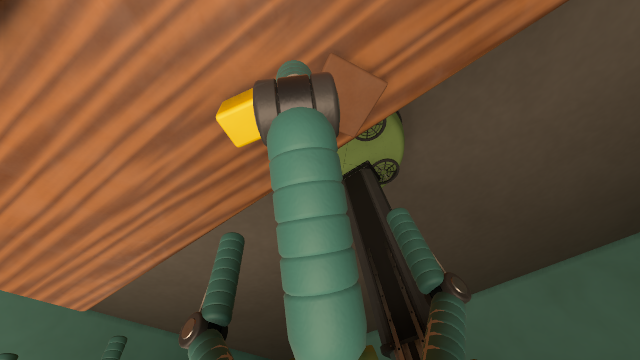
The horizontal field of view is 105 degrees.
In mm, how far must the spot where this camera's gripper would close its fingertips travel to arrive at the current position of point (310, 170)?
91

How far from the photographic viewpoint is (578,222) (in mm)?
1918

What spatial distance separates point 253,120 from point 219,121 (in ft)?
0.129

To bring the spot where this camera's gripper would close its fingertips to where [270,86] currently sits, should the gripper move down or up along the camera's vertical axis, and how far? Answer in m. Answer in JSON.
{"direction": "up", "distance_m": 0.023}

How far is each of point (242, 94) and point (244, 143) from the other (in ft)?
0.200

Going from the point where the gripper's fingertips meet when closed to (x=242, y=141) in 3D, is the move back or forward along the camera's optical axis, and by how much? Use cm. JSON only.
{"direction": "forward", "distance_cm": 17.7}

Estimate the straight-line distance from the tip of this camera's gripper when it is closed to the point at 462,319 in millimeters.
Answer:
87

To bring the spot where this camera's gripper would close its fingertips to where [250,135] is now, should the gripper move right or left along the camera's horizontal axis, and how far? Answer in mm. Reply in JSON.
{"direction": "left", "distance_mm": 81}

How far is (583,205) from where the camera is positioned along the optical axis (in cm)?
178.5

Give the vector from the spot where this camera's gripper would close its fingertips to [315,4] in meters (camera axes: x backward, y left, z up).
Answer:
(-0.138, 0.000, 0.198)

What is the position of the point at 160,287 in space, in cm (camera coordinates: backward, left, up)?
(-183.7, 118.9, -80.1)

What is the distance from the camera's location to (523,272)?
2.357 m

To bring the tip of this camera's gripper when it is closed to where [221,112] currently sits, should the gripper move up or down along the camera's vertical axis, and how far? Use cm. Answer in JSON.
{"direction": "up", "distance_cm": 8.4}

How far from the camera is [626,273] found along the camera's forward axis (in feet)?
6.643

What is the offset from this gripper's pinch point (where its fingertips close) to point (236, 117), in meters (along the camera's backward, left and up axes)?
(-0.157, 0.093, 0.078)

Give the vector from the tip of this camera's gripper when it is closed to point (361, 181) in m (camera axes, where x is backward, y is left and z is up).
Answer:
(-0.836, -0.168, -0.001)

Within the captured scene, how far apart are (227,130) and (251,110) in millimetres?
40

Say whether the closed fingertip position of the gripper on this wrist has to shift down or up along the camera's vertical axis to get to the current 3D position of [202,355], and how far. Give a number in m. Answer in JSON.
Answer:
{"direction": "down", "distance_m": 0.062}

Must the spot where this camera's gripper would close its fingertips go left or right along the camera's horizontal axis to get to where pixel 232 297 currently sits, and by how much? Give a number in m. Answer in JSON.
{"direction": "left", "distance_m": 0.037}

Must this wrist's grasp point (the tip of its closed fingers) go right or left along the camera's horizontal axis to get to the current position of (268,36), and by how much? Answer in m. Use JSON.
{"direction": "left", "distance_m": 0.055}
